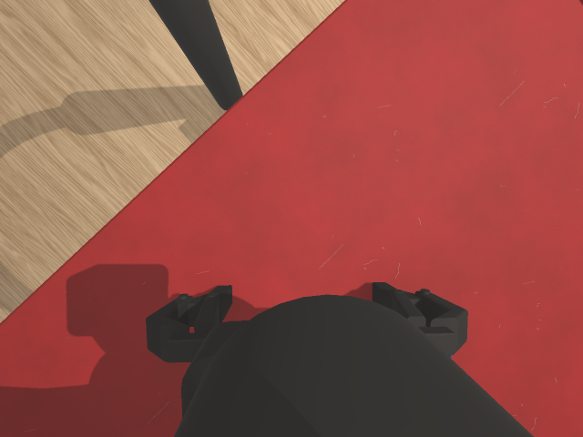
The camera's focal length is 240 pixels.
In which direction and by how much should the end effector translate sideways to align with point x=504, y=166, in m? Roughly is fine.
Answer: Around 0.13 metres right.
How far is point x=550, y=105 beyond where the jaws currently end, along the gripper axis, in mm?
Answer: Close to 6 millimetres.
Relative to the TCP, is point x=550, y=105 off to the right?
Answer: yes
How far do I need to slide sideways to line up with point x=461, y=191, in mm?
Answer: 104 millimetres right to line up with point x=461, y=191.
